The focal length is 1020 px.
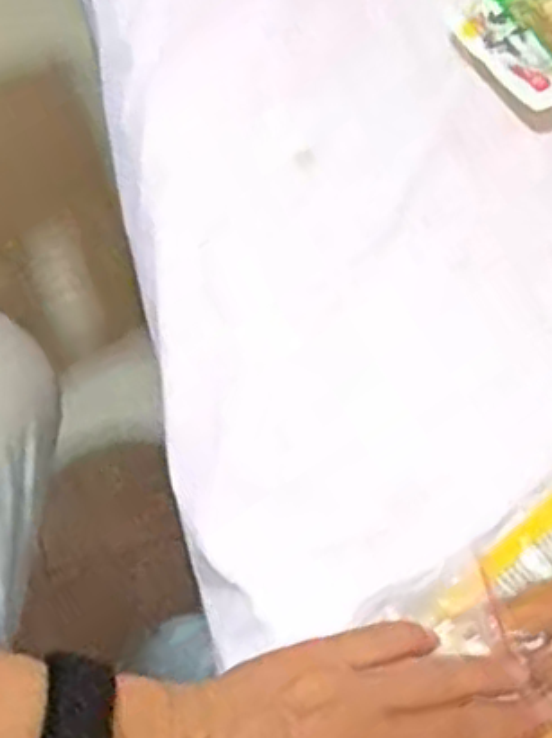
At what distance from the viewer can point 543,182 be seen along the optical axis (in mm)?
537

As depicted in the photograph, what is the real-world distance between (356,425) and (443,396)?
1.73 inches

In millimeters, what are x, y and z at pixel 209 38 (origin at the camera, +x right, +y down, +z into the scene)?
(-38, -186, 579)

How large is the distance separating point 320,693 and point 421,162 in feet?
0.903

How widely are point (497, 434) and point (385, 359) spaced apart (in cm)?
6.5

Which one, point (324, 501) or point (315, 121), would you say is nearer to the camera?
point (324, 501)

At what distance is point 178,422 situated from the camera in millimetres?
537

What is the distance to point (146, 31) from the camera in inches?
23.44

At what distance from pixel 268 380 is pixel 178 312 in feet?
0.224

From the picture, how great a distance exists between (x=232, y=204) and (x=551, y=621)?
10.51 inches

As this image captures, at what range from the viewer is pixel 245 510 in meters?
0.503

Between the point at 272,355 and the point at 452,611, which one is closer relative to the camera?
the point at 452,611

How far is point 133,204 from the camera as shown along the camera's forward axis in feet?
1.916

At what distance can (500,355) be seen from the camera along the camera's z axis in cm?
50.6

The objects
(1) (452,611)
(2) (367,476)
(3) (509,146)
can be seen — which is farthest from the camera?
(3) (509,146)

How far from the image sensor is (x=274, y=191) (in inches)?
21.27

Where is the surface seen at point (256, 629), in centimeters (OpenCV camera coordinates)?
(-0.9, 11.8, 46.3)

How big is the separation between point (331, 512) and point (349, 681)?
108 mm

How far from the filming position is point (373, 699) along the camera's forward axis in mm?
385

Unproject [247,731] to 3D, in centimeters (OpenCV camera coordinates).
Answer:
(-1.1, 13.6, 38.4)

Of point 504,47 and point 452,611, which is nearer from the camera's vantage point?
point 452,611

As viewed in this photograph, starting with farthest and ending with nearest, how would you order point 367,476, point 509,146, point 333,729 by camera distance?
point 509,146 > point 367,476 > point 333,729

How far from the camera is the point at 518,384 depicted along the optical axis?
50.0 centimetres
